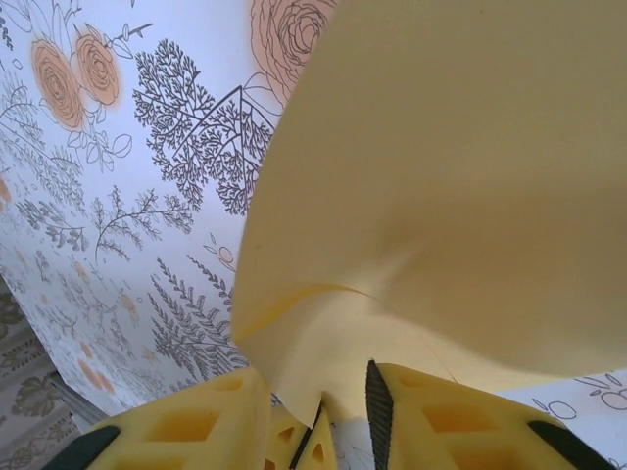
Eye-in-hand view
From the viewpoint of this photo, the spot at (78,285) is 28.7 cm away.
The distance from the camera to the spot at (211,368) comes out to 21.1 cm.
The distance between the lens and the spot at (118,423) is 6.3 cm.
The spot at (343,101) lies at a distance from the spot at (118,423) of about 7.9 cm.
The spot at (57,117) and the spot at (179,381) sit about 17.1 cm from each other.
